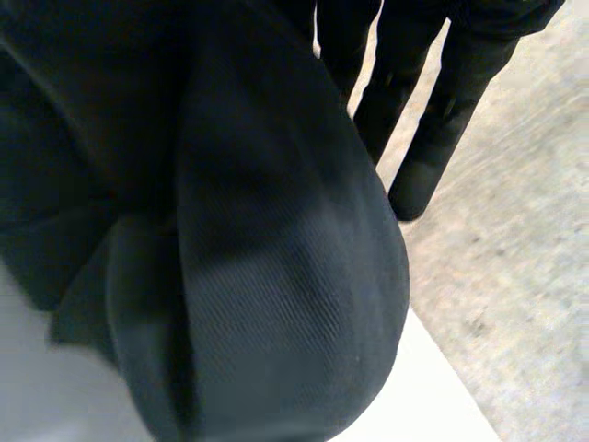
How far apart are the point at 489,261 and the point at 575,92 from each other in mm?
286

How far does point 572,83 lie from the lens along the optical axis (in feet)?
1.80

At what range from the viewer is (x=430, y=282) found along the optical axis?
0.60 meters

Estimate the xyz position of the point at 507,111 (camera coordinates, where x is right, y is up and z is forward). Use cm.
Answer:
(35.1, 17.2, 58.3)

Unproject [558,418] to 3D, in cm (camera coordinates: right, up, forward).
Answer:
(37.4, -28.1, 50.4)

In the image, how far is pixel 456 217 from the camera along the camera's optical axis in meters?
0.60

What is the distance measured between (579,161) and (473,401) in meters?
0.39

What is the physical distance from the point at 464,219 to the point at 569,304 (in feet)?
0.60

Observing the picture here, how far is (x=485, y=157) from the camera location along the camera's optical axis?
1.932 ft

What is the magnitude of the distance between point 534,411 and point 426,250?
0.27m

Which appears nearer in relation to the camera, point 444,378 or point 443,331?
point 444,378

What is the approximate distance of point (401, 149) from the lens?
65.2 centimetres

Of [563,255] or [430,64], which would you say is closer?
[563,255]

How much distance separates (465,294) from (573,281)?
14.5 centimetres

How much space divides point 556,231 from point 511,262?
0.251 feet

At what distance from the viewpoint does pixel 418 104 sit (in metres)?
0.65

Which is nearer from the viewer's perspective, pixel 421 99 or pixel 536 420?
pixel 536 420

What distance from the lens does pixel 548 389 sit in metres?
0.51

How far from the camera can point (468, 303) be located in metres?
0.57

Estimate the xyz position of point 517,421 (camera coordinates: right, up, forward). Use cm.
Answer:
(33.0, -29.6, 52.3)

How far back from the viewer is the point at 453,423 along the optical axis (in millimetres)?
385
